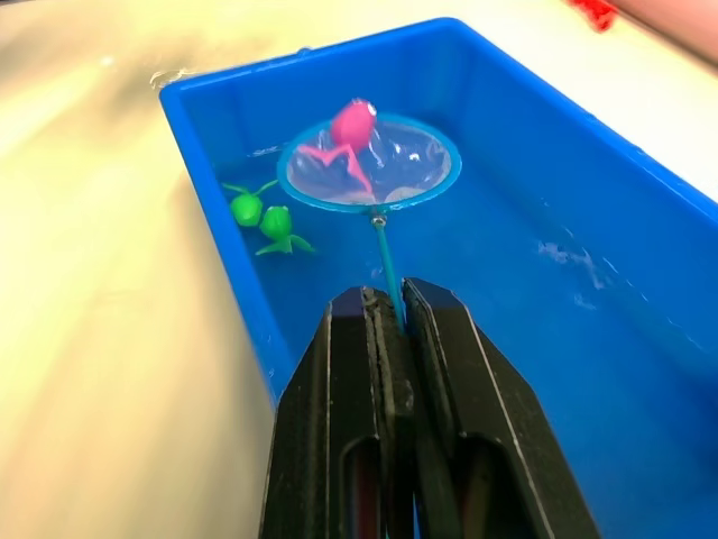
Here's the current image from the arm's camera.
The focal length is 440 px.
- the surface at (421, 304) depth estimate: 3.0 in
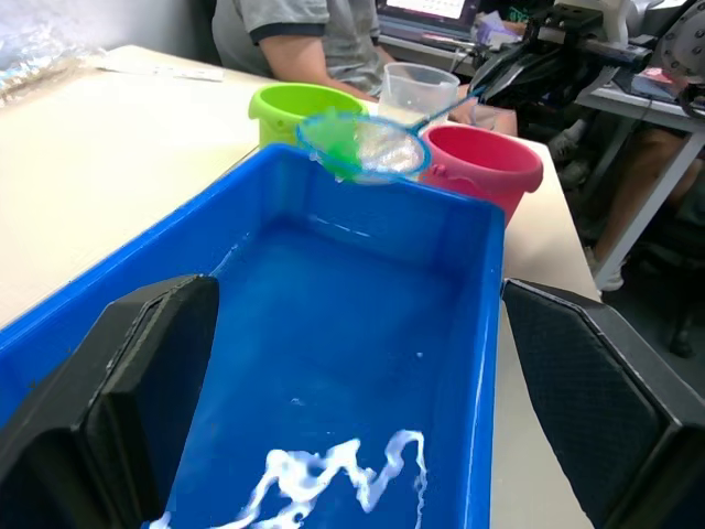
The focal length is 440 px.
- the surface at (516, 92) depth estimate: 11.7 in
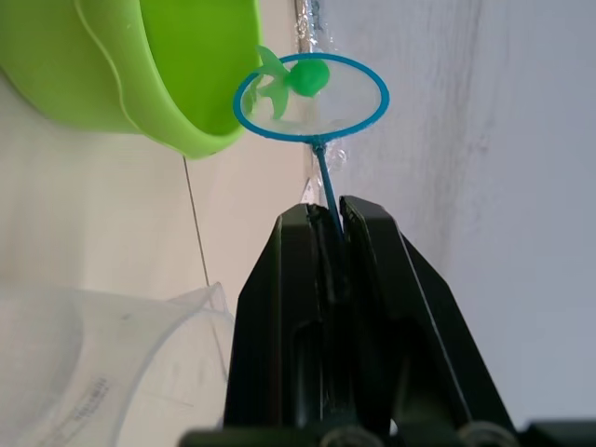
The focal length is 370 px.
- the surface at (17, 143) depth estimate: 7.3 in
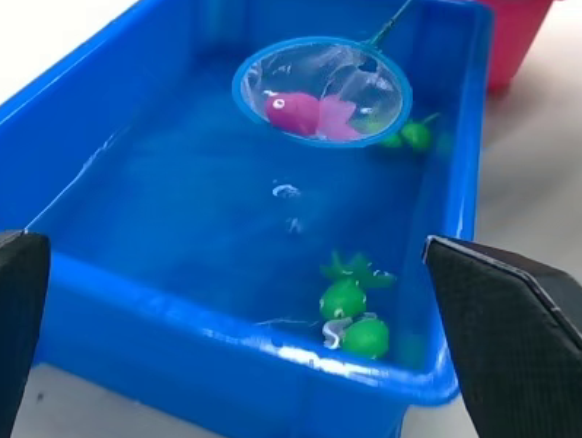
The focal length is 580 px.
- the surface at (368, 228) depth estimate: 11.4 in
